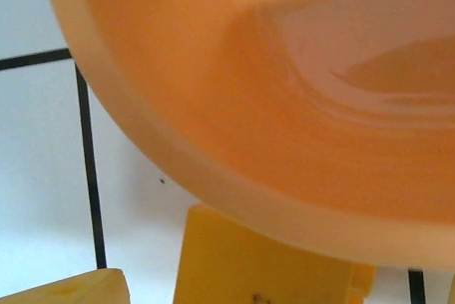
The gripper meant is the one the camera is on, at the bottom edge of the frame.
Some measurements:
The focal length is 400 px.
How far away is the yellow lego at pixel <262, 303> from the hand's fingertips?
0.4 inches
